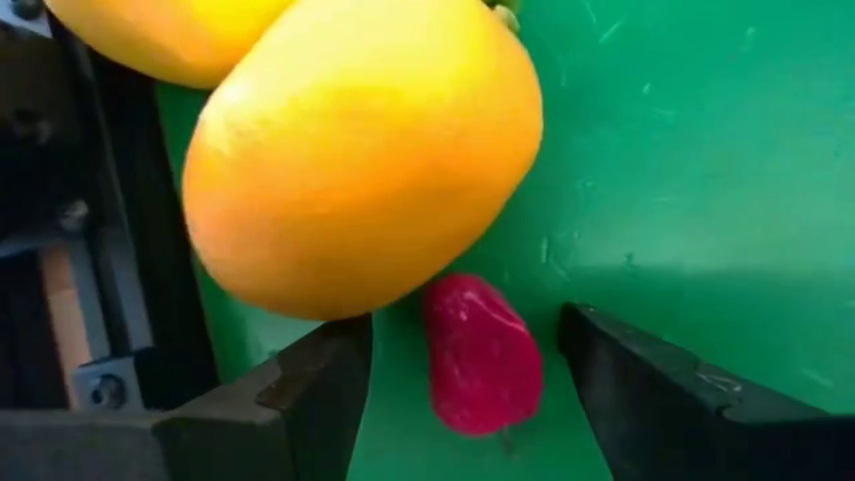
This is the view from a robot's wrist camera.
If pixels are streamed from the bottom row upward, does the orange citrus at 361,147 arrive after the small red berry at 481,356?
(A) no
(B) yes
B
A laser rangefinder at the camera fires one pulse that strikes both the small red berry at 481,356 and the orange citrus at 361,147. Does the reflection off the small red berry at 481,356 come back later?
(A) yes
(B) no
A
